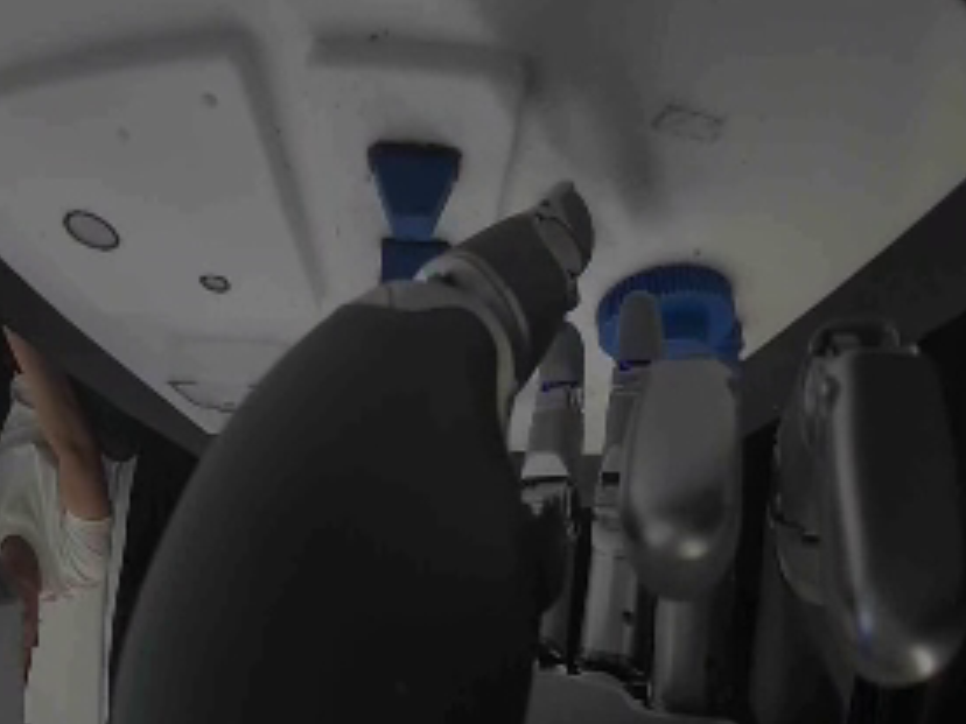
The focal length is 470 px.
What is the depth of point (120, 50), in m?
0.08
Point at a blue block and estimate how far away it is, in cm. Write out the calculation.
Pixel: (411, 180)
Edges: (379, 192), (449, 192)
Size in the image = 449 - 379 = 70 px
True size: about 1.7 cm
Depth = focal length * true size / size in the image = 470 * 1.7 / 70 = 11.4 cm
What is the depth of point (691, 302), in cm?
17.0
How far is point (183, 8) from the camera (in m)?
0.08
